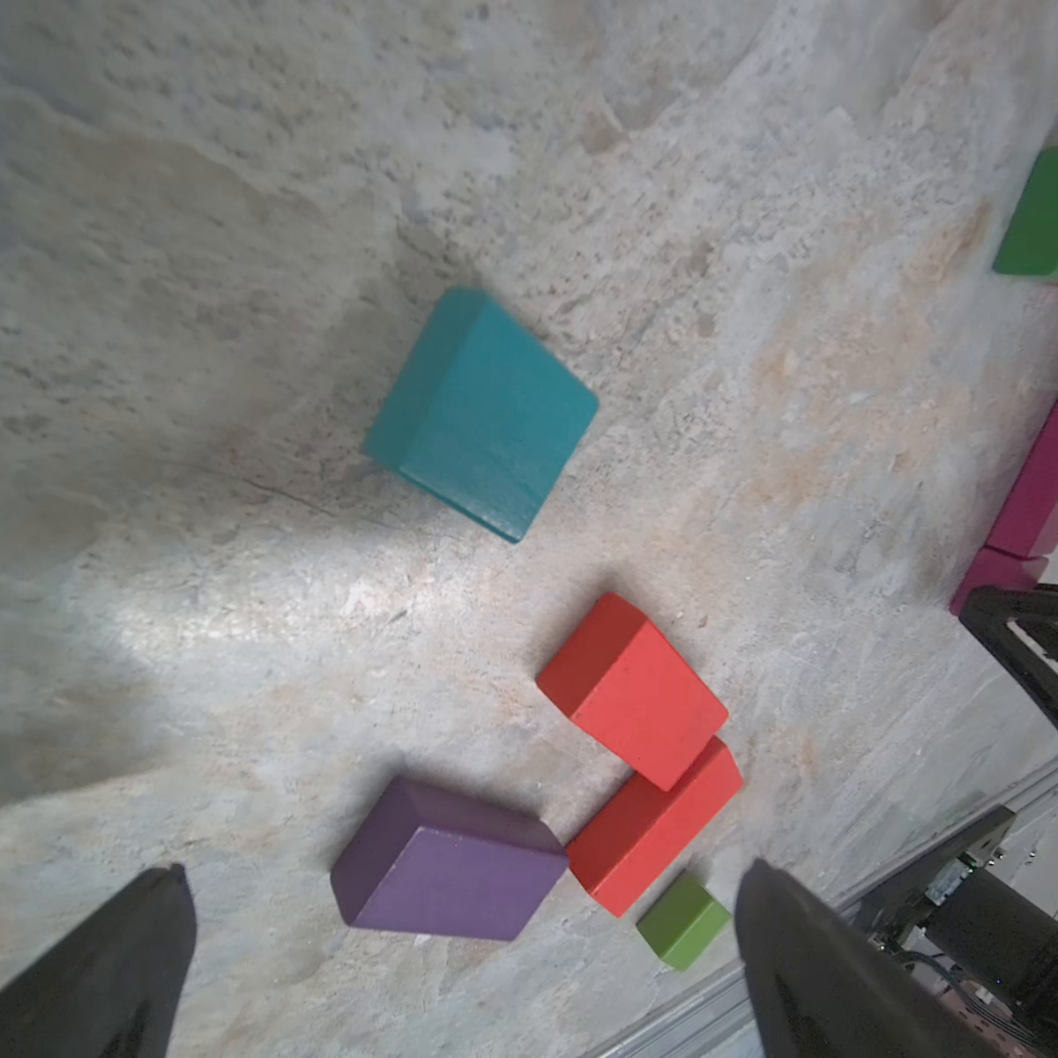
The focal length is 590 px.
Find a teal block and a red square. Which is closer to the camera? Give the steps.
Teal block: at (487, 413), depth ≈ 9.4 cm
Red square: at (622, 685), depth ≈ 14.2 cm
Comparison: 9.4 < 14.2
Answer: teal block
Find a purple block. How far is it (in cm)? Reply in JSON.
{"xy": [451, 865], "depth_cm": 13.7}
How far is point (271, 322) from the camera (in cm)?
8.8
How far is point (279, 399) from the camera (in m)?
0.093
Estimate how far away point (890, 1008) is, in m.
0.062
